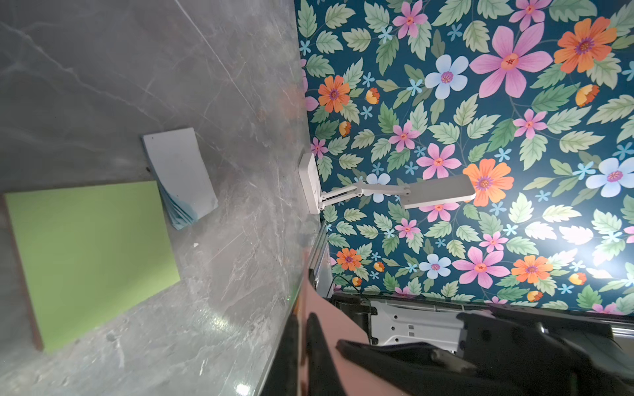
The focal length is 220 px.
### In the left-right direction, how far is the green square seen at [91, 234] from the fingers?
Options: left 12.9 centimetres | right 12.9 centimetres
left 12.9 centimetres

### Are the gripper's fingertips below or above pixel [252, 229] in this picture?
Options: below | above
below

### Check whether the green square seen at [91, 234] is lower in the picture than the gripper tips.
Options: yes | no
no

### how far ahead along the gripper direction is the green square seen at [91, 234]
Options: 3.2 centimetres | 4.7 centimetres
4.7 centimetres

